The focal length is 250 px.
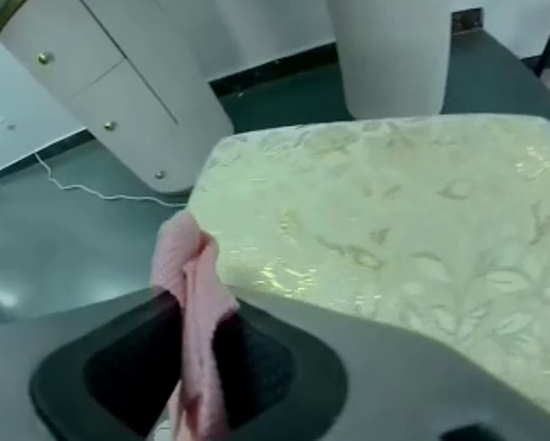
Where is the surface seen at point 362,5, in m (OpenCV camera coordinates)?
(0.210, -0.408, 0.409)

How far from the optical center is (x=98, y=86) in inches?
15.85

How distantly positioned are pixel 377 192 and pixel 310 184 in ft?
0.163

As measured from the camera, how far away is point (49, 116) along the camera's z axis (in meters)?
1.017

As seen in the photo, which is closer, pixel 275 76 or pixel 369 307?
pixel 369 307

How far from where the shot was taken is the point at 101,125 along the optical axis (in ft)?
1.596

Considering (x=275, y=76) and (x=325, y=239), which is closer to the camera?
(x=325, y=239)

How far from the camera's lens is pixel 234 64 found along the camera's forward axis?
0.915 m

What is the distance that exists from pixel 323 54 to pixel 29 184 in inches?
81.35

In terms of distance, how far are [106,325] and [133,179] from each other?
3.461ft

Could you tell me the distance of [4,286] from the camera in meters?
0.870

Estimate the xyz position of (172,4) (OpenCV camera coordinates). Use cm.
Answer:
(-32.2, -77.1, 63.7)

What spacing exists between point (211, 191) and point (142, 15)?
0.498 metres

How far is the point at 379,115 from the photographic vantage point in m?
0.657

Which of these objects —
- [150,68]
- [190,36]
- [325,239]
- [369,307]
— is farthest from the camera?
[190,36]

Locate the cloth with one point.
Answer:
(195, 325)

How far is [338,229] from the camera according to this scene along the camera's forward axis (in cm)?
18.1

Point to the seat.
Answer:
[424, 226]

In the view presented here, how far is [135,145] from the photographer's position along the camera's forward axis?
22.75 inches
